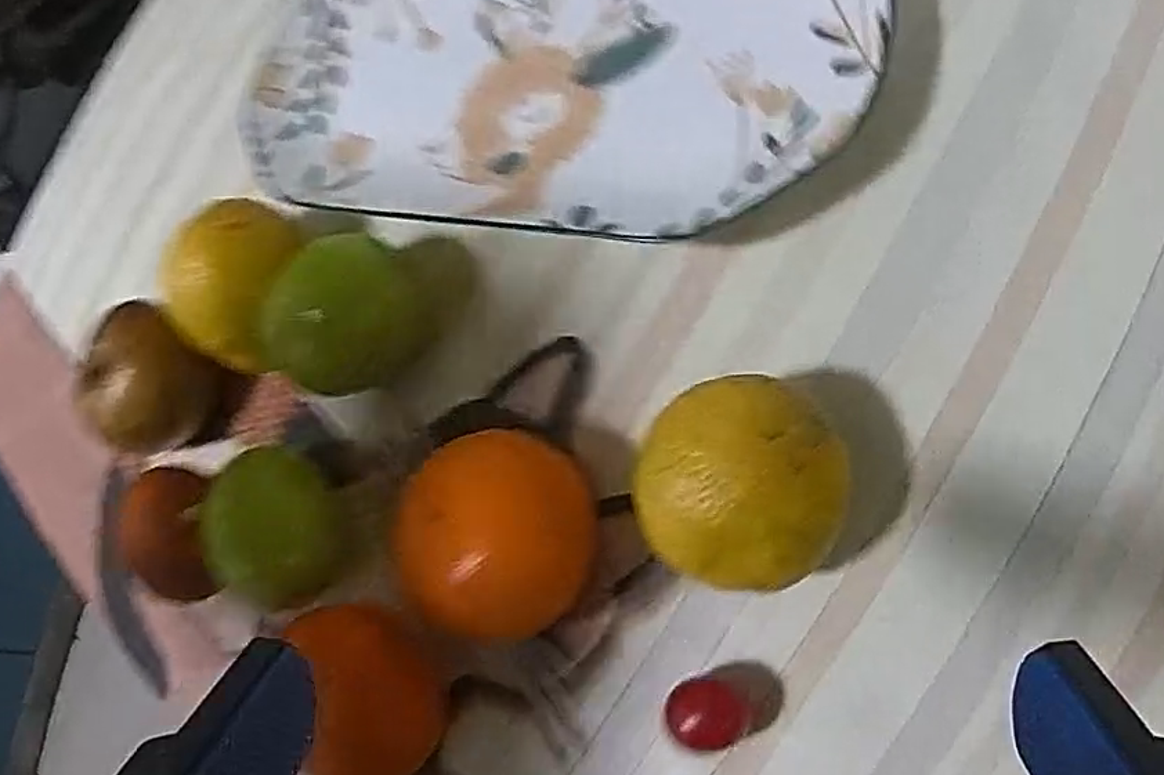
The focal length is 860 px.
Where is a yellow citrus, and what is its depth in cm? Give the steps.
Position in the image: (738, 484)
Edges: (631, 483), (852, 483)
Size in the image = 852 − 631 = 221 px
Physical size ≈ 5.8 cm
Depth = focal length × physical size / size in the image = 860 × 5.8 / 221 = 22.6 cm
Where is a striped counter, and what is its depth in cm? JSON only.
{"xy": [1150, 238], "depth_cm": 22.9}
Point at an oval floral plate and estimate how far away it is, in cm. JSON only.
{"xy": [577, 51], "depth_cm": 30.3}
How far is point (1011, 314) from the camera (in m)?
0.24
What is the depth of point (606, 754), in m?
0.25
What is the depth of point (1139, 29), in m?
0.24
